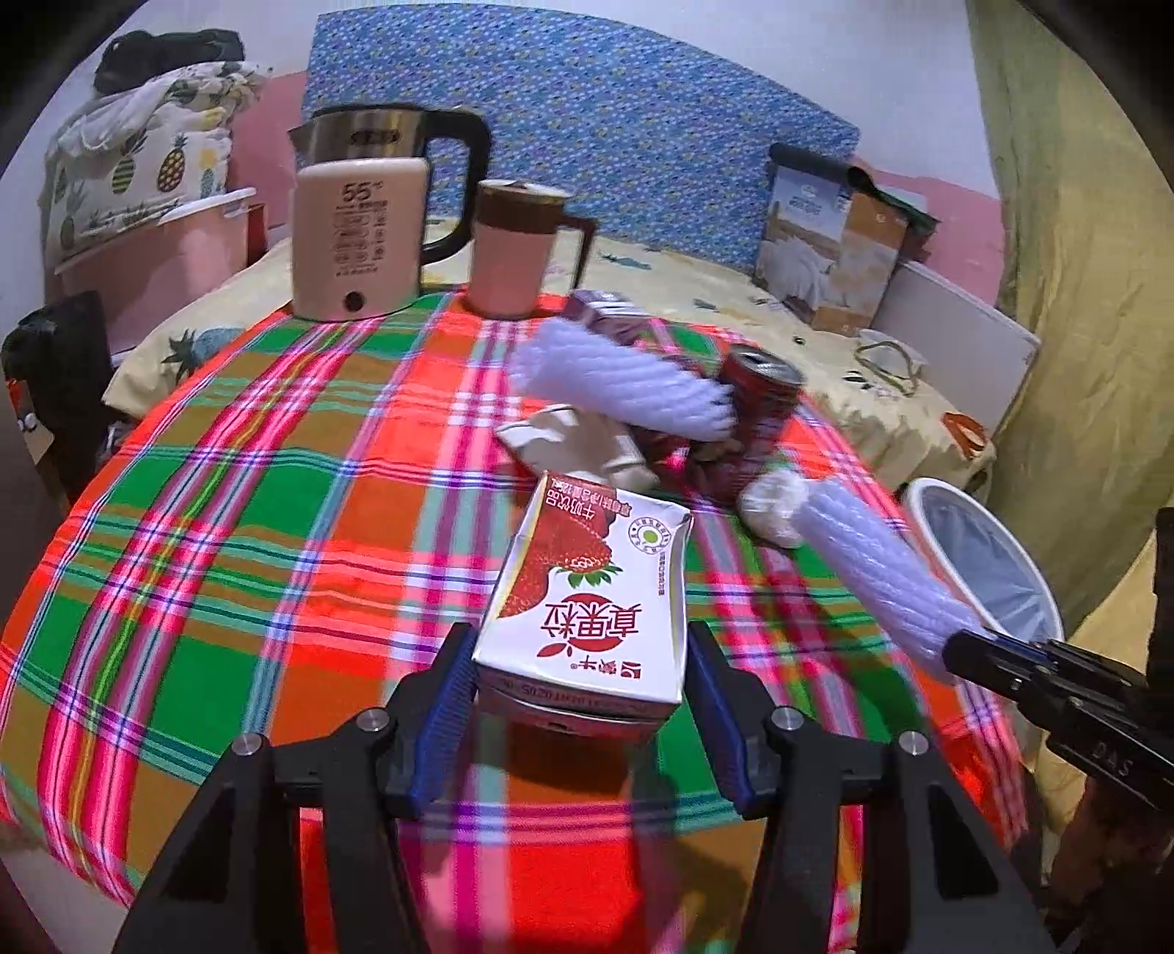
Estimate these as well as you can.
The strawberry milk carton located at 580,647 width? Round it. Answer in a sentence.
=> I'd estimate 5cm.
I'm trying to tell which is farther from the camera, the kettle located at 360,194 or the red can located at 764,382. Answer in a sentence.
=> The more distant is the kettle.
What distance separates the cardboard box located at 829,246 from the mug located at 515,216? Round it. Tell me briefly.
=> Approximately 118cm.
